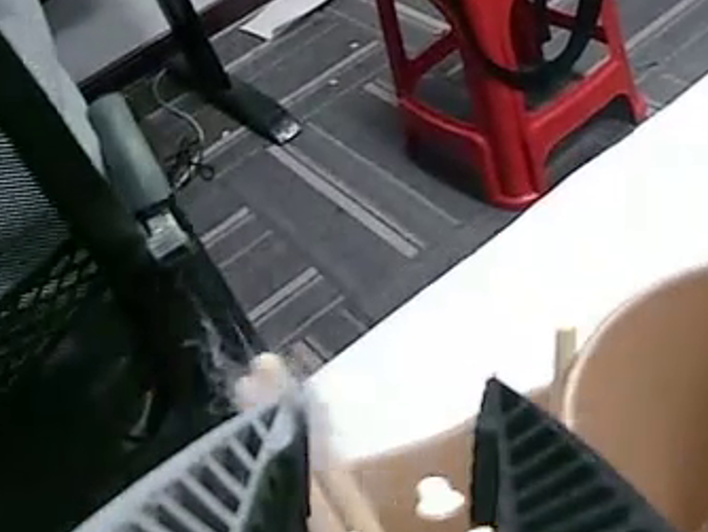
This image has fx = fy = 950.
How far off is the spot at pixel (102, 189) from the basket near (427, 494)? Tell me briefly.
Roughly 50.2 cm in a straight line.
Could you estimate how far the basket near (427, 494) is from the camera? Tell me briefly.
Maybe 23.6 cm.
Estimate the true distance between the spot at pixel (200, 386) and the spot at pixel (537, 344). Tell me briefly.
Roughly 47.1 cm.
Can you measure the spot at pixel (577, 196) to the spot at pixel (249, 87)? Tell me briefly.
Around 159.1 cm, point to point.
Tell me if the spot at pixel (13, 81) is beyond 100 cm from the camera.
no
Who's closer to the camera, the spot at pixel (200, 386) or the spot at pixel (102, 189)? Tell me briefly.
The spot at pixel (102, 189) is closer.
